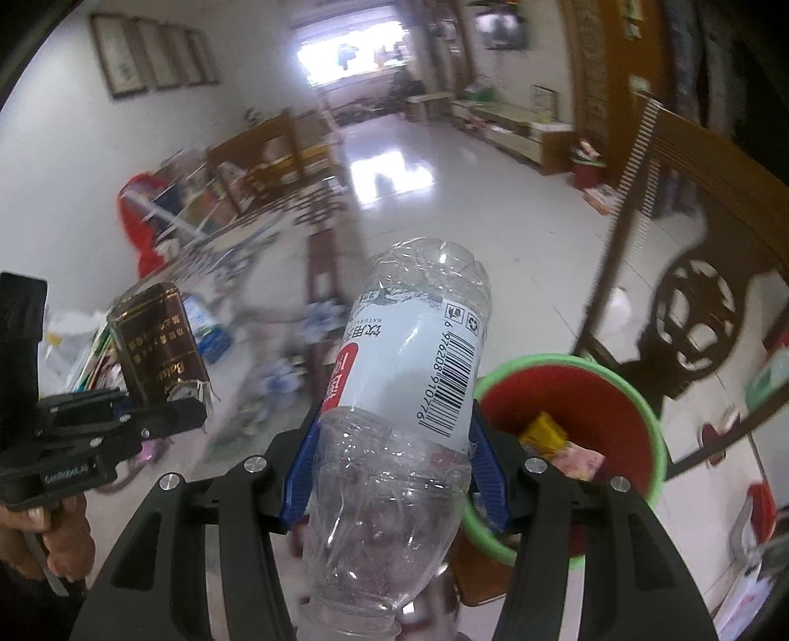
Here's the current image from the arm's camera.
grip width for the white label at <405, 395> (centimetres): 4.7
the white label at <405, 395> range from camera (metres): 0.088
